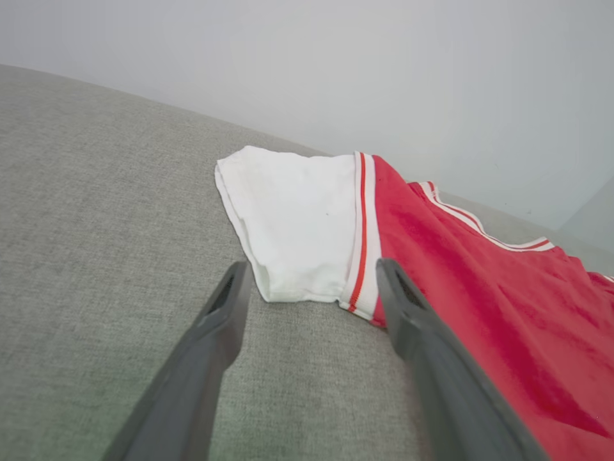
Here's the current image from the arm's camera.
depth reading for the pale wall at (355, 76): 43 centimeters
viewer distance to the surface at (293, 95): 44 centimeters
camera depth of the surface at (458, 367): 7 centimeters
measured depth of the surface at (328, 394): 14 centimeters
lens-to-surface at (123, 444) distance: 5 centimeters
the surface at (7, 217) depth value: 16 centimeters
